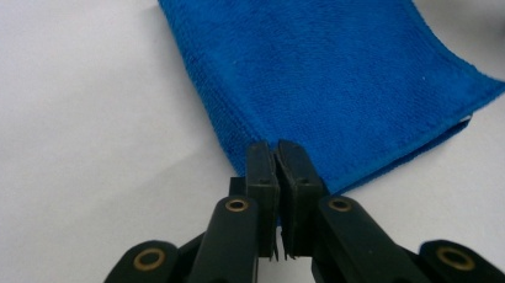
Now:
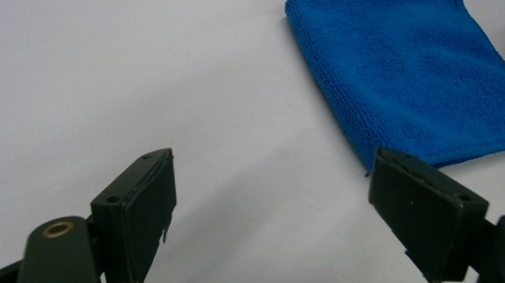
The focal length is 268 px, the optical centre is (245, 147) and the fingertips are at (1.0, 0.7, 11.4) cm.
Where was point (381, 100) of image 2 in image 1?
[265, 110]
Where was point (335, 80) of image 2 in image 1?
[207, 82]
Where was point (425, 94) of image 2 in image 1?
[317, 95]
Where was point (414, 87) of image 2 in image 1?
[307, 88]
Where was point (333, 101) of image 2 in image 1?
[211, 110]
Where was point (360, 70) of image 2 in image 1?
[240, 68]
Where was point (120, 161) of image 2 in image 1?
out of view
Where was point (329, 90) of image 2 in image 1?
[204, 97]
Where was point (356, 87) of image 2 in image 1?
[235, 92]
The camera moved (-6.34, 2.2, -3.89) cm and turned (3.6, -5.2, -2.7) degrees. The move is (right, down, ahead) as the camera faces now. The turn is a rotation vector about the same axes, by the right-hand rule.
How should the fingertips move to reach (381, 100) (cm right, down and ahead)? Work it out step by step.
In image 1: (265, 110)
Lens distortion: small
Corrected for the turn = (265, 110) rotated by (-3.6, 5.2, 2.7) degrees = (291, 128)
Parallax in x = 291 − 381 = -90 px
Pixels from centre = 291 − 245 = 46 px
Depth = (focal length × move right − pixels from centre × move ahead) ÷ parallax = (268 × (-6.34) − 46 × (-3.89)) ÷ (-90) = (-1699.12 − (-178.94)) ÷ (-90) = -1520.18 ÷ (-90) = 16.9 cm
Right of the camera = (x − centre x) × depth ÷ focal length = (381 − 245) × 16.9 ÷ 268 = 8.6 cm
Down from the camera = (y − centre y) × depth ÷ focal length = (100 − 147) × 16.9 ÷ 268 = -3.0 cm
Offset = (right, down, depth) − fingertips = (8.6, -3.0, 16.9) − (1.0, 0.7, 11.4) = (7.6, -3.7, 5.5) cm
Would closing now pinch that exact spot? no
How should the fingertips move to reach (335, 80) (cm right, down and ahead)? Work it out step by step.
In image 1: (207, 82)
Lens distortion: small
Corrected for the turn = (207, 82) rotated by (-3.6, 5.2, 2.7) degrees = (235, 99)
Parallax in x = 235 − 335 = -100 px
Pixels from centre = 235 − 245 = -10 px
Depth = (focal length × move right − pixels from centre × move ahead) ÷ parallax = (268 × (-6.34) − (-10) × (-3.89)) ÷ (-100) = (-1699.12 − 38.9) ÷ (-100) = -1738.02 ÷ (-100) = 17.4 cm
Right of the camera = (x − centre x) × depth ÷ focal length = (335 − 245) × 17.4 ÷ 268 = 5.8 cm
Down from the camera = (y − centre y) × depth ÷ focal length = (80 − 147) × 17.4 ÷ 268 = -4.3 cm
Offset = (right, down, depth) − fingertips = (5.8, -4.3, 17.4) − (1.0, 0.7, 11.4) = (4.8, -5.0, 6.0) cm
Would closing now pinch that exact spot? no
